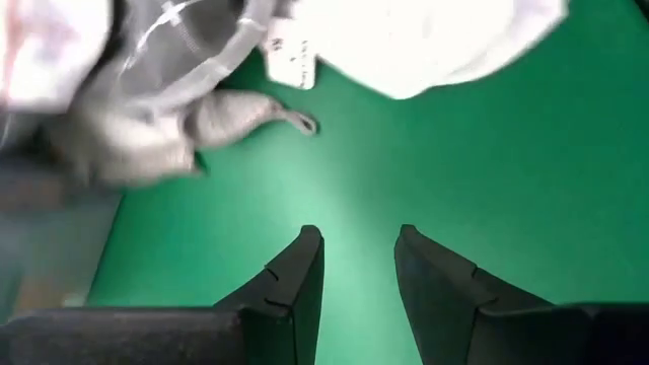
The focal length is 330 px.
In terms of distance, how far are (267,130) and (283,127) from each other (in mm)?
13

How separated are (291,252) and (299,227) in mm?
170

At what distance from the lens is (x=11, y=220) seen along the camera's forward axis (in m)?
0.200

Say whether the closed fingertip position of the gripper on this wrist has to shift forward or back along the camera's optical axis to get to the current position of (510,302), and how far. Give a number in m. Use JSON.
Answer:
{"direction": "back", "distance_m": 0.051}

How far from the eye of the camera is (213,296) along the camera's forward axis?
0.880 ft

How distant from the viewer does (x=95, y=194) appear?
0.261m

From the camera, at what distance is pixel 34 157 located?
240mm

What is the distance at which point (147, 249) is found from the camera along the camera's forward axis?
0.280 m

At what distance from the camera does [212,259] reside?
26.7cm

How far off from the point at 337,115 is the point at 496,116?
10.9 centimetres

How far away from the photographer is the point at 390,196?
0.236 meters

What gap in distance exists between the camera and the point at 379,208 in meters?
0.237

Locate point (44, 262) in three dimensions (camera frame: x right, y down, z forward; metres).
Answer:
(-0.204, 0.055, 0.234)

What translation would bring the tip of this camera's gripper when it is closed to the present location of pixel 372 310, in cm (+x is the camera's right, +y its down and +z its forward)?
(2.3, 7.3, 13.1)

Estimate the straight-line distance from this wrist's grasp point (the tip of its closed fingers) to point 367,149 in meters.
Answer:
0.137

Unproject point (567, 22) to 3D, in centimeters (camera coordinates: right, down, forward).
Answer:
(15.4, -10.4, 20.8)

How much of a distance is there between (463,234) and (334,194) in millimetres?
95

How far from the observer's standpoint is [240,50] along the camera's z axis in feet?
0.746

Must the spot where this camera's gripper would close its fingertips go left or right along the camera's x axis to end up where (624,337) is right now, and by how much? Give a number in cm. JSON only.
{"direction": "right", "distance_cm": 2.2}

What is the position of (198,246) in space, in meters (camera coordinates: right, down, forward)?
(-0.106, 0.050, 0.270)

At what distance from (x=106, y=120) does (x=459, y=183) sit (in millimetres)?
265

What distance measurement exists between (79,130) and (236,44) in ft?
0.463
